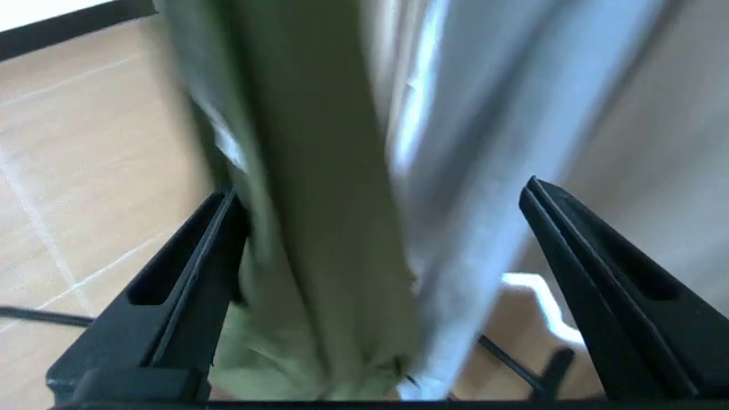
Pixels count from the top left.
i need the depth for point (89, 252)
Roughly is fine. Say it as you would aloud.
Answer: ninety-one centimetres
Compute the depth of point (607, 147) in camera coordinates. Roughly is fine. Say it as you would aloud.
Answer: sixty centimetres
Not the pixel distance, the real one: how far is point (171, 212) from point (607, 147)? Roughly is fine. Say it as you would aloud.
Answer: one hundred centimetres
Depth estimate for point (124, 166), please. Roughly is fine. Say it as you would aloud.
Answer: one hundred six centimetres
